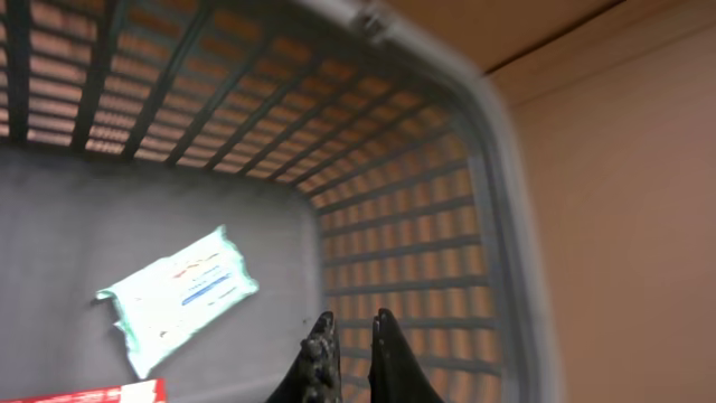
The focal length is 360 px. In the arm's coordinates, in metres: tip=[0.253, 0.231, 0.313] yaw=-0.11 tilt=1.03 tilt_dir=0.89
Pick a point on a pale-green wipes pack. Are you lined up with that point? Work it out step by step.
Pale-green wipes pack: pixel (172, 297)
Going straight down, the gripper lands at: (118, 330)
Error right in the image: about 0.038 m
Error up in the image: about 0.030 m
Image right, in the arm's axes = (cos(yaw), sin(yaw)) = (cos(-0.11), sin(-0.11)) = (0.994, -0.110)
Image up, in the arm's axes = (-sin(yaw), cos(yaw)) = (0.110, 0.994)
Move = error right * image right + error up * image up = 0.038 * (0.994, -0.110) + 0.030 * (0.110, 0.994) = (0.041, 0.026) m
Target = tip + move = (0.253, 0.231) + (0.041, 0.026) = (0.294, 0.257) m
Length of the move = sqrt(0.041^2 + 0.026^2) = 0.049 m
Lined up (within 0.02 m)? 0.049 >= 0.02, so no
